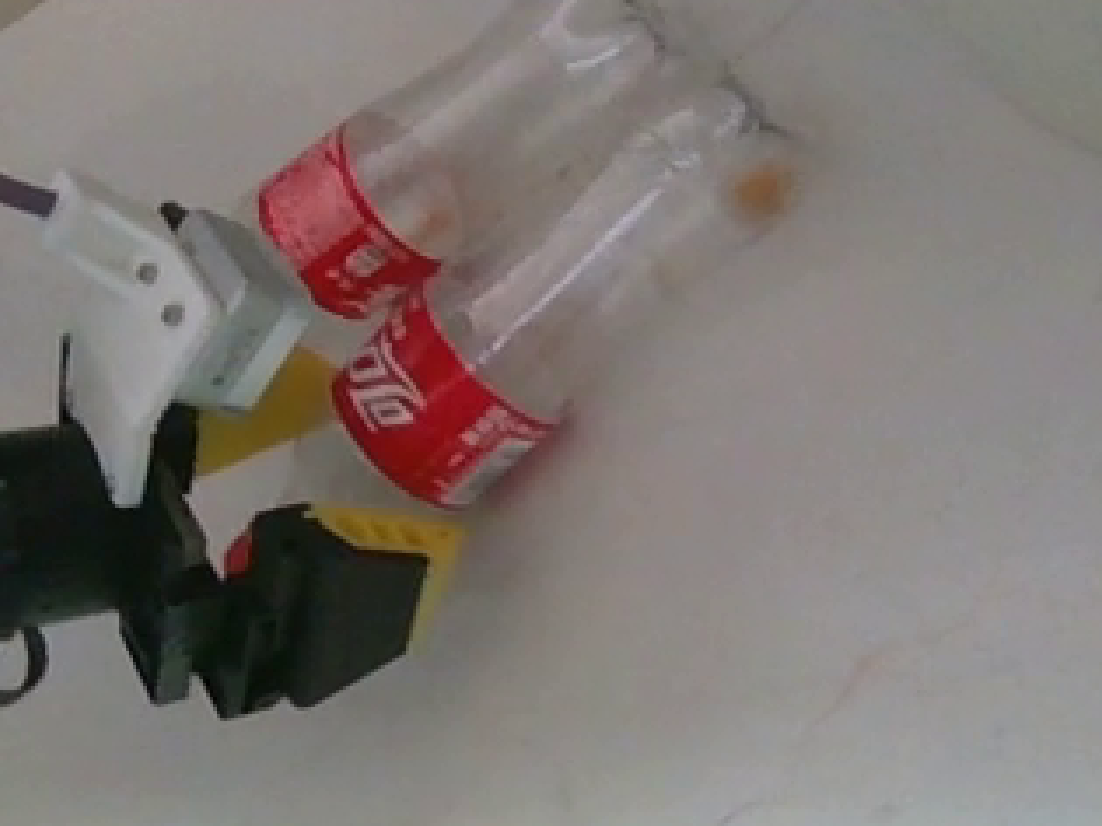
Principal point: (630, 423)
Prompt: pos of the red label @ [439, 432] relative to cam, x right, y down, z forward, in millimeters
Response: -60, 3, 434

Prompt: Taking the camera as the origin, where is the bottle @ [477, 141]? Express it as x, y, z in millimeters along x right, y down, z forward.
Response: -51, -95, 464

